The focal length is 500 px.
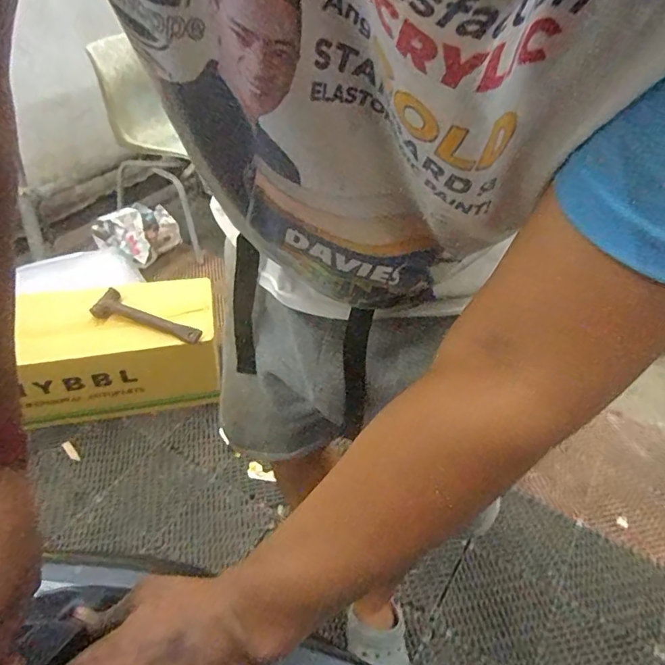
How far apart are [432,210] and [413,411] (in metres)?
0.114

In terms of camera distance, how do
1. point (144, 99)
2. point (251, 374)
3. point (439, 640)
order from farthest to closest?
point (144, 99)
point (439, 640)
point (251, 374)

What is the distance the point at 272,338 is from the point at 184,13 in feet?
1.306

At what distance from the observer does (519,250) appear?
0.259 m

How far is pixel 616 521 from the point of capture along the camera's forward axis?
3.938ft

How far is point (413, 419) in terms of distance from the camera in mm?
278

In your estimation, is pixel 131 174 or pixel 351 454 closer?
pixel 351 454

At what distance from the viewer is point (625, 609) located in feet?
3.474

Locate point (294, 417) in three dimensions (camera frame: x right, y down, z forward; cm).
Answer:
(-5.0, 11.5, 67.5)

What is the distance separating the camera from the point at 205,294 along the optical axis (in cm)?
151.8

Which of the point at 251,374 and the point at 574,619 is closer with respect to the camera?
the point at 251,374

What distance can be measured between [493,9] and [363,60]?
9.2cm

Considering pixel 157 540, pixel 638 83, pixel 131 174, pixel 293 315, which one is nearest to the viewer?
pixel 638 83

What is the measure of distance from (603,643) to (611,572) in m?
0.157

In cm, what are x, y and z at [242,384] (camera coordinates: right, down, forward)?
(-12.3, 7.1, 68.4)

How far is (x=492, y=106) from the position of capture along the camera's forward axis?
0.683 ft

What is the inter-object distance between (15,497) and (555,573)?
1143 mm

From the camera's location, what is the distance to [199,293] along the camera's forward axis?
151.7 centimetres

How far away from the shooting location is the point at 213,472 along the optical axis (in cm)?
129.9

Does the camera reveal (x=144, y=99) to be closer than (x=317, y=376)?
No

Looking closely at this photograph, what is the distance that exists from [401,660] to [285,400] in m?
0.639

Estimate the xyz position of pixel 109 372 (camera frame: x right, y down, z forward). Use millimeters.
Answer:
(-587, 104, 1322)

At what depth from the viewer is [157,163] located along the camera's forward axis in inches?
81.49
